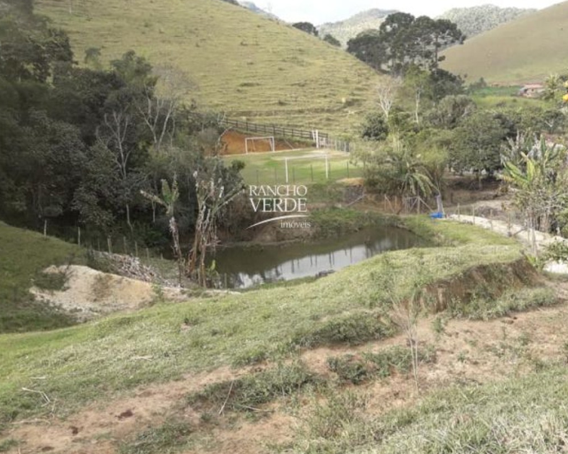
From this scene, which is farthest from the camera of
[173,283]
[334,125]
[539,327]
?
[334,125]

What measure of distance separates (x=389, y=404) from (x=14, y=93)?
19293 mm

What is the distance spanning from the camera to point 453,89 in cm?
5594

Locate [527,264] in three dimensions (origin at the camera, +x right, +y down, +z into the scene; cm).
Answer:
(590, 90, 1309)

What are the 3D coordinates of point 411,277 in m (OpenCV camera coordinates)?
(2.76, 1.08, 11.66)

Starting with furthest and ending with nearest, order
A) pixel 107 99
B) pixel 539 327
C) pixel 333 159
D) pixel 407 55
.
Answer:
pixel 407 55 → pixel 333 159 → pixel 107 99 → pixel 539 327

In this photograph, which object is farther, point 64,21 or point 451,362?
point 64,21

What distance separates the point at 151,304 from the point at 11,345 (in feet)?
14.6

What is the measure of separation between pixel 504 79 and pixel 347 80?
101 ft

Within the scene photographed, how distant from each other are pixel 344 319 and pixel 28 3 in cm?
3239

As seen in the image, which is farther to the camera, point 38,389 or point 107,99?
point 107,99

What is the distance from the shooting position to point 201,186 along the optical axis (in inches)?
713

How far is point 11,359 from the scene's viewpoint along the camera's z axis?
9.94 meters

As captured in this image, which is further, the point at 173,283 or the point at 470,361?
the point at 173,283

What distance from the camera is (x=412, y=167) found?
2841 cm

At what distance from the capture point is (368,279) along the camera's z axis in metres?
12.2

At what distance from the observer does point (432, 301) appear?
11121 mm

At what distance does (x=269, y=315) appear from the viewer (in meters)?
10.8

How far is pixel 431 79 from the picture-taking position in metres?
56.6

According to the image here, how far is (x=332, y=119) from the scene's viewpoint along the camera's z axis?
166 ft

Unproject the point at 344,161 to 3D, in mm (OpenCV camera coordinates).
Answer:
(4046, -4390, 35790)

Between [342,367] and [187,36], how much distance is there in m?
56.1

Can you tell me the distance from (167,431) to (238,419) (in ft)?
3.29
